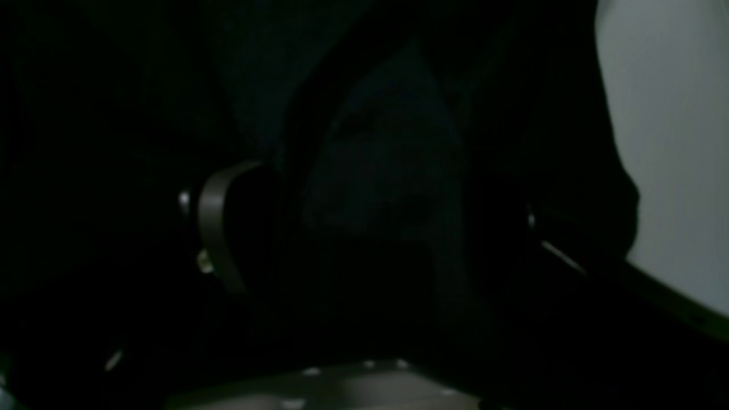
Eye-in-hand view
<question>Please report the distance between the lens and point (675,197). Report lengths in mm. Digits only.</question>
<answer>176</answer>
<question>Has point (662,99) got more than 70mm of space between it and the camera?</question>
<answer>Yes.</answer>
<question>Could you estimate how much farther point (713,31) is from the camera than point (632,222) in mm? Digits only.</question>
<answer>41</answer>
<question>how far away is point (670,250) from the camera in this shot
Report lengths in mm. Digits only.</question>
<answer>177</answer>
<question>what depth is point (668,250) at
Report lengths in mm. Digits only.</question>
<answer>177</answer>
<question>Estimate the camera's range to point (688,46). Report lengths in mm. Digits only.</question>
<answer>174</answer>
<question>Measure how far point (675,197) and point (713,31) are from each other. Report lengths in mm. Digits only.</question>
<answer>104</answer>
